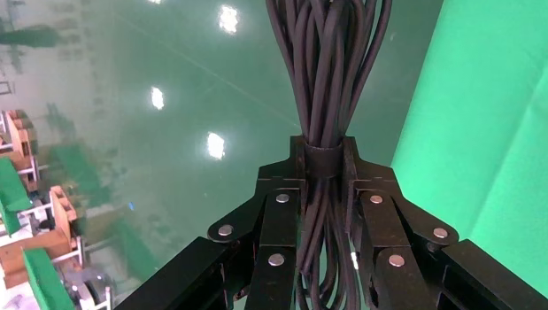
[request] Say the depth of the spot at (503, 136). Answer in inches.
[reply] Around 14.0 inches.
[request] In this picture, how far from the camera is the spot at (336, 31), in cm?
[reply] Looks like 13.0 centimetres.
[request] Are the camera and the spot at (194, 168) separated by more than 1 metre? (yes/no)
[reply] no
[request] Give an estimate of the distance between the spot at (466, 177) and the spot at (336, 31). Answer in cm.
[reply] 32.8 centimetres
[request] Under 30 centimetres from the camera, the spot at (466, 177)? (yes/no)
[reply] no
